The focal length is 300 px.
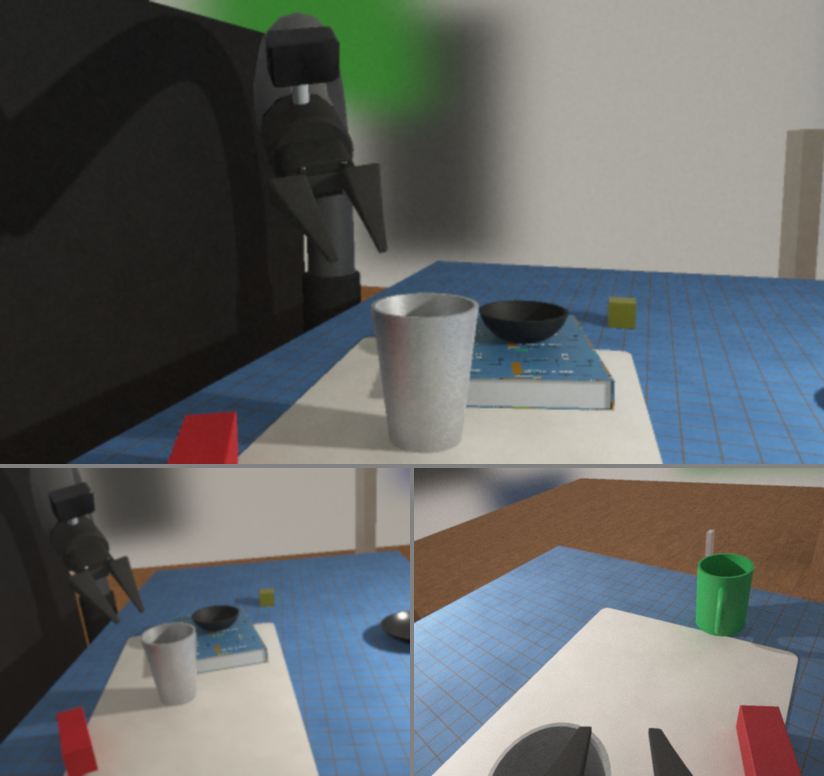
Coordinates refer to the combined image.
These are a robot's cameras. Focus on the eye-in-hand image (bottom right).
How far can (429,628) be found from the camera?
1.716ft

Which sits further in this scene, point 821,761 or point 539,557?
point 539,557

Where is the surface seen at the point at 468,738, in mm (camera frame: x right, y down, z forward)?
(-165, 128, 332)

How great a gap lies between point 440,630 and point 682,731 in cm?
43.4

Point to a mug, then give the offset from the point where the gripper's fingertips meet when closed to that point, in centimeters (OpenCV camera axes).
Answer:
(723, 587), offset (12.5, -9.7, 20.7)

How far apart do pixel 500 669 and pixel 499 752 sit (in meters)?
0.130

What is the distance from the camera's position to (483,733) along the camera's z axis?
334 mm

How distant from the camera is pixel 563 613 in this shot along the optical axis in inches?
19.92

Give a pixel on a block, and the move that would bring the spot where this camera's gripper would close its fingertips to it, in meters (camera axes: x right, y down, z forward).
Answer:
[765,743], offset (0.120, 0.043, 0.092)

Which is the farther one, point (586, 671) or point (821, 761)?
point (586, 671)

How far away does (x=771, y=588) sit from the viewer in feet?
6.837

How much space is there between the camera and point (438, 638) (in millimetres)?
493

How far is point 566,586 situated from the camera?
0.579m

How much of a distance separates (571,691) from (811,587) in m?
1.210

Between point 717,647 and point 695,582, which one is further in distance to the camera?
point 695,582

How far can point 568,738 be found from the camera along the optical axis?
215 millimetres

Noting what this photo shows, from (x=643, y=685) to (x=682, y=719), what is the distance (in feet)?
0.209

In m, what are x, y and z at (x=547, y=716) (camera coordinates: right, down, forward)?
(-0.081, 0.106, 0.342)

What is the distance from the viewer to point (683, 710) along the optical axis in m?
0.325
